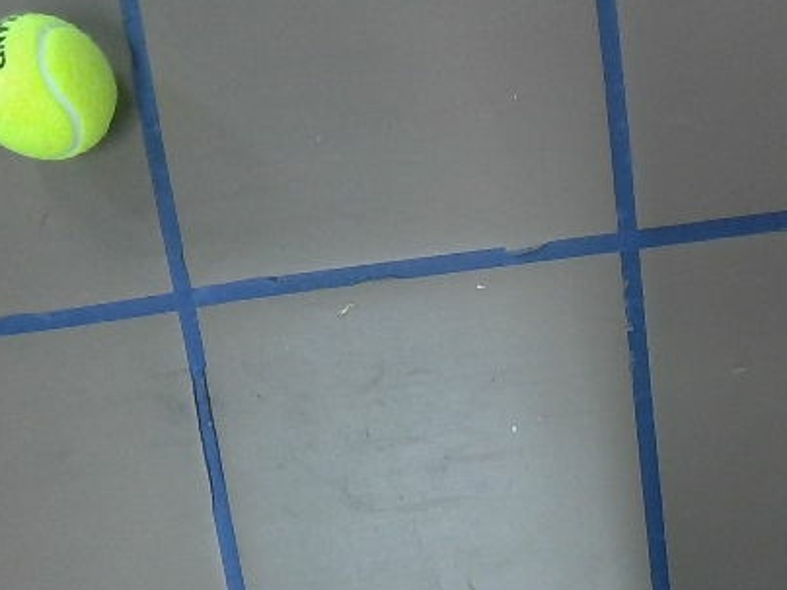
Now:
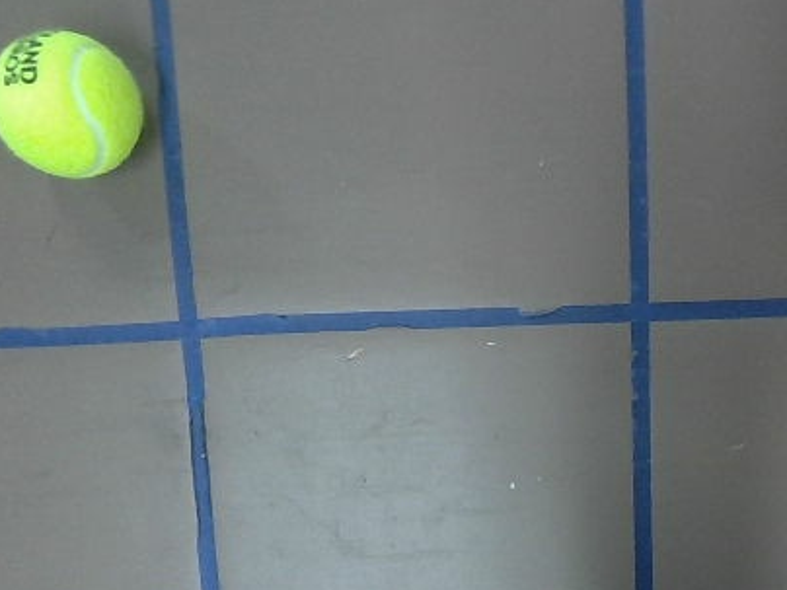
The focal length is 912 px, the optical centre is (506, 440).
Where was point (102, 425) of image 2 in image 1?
[111, 401]
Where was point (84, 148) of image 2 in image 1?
[61, 129]
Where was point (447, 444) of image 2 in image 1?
[445, 392]
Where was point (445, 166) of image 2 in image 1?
[417, 111]
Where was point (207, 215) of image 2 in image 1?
[189, 184]
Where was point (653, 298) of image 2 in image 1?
[641, 225]
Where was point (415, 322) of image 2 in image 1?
[403, 272]
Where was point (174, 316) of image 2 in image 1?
[168, 288]
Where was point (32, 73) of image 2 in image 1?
[0, 58]
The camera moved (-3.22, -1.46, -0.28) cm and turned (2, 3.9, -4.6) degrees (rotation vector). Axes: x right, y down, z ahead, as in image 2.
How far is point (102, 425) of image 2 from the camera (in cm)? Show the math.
Match in image 1: (111, 401)
Lens distortion: small
With the camera's turn undone = (111, 401) rotated by (-2, -3.9, 4.6) degrees = (39, 397)
Disparity in x = 39 - 102 = -63 px
Pixels from centre = 39 - 506 = -467 px
Depth = (focal length * move right - pixels from centre * move ahead) / disparity = (912 * (-3.22) - (-467) * (-0.28)) / (-63) = (-2936.64 - 130.76) / (-63) = -3067.4 / (-63) = 48.7 cm
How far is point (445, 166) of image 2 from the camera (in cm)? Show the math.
Match in image 1: (417, 111)
Lens distortion: small
With the camera's turn undone = (417, 111) rotated by (-2, -3.9, 4.6) degrees = (381, 136)
Disparity in x = 381 - 445 = -64 px
Pixels from centre = 381 - 506 = -125 px
Depth = (focal length * move right - pixels from centre * move ahead) / disparity = (912 * (-3.22) - (-125) * (-0.28)) / (-64) = (-2936.64 - 35) / (-64) = -2971.64 / (-64) = 46.4 cm
